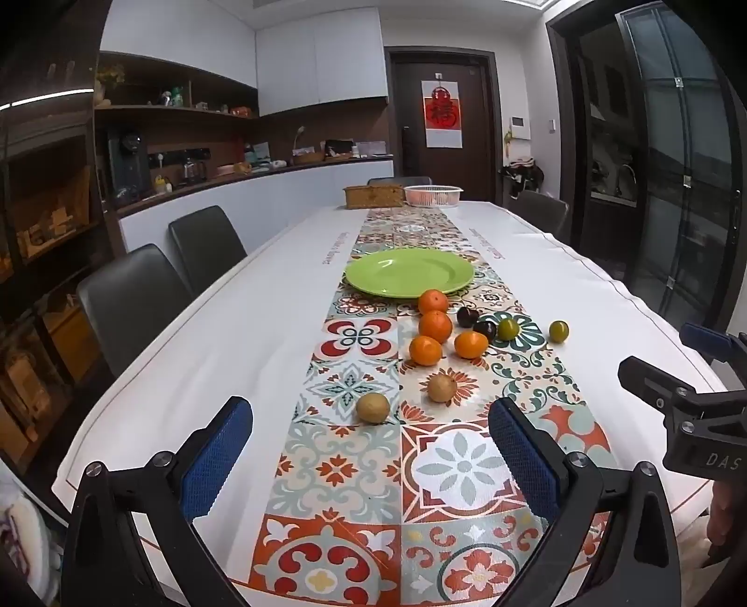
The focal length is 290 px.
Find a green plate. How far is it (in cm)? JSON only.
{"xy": [395, 272], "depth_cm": 50.7}
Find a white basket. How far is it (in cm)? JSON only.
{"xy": [416, 194], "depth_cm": 113.2}
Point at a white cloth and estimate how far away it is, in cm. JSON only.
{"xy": [247, 338], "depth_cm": 37.0}
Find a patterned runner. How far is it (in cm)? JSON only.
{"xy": [411, 509], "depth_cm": 16.5}
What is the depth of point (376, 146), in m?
2.032
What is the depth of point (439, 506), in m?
0.164
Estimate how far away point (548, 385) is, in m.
0.247
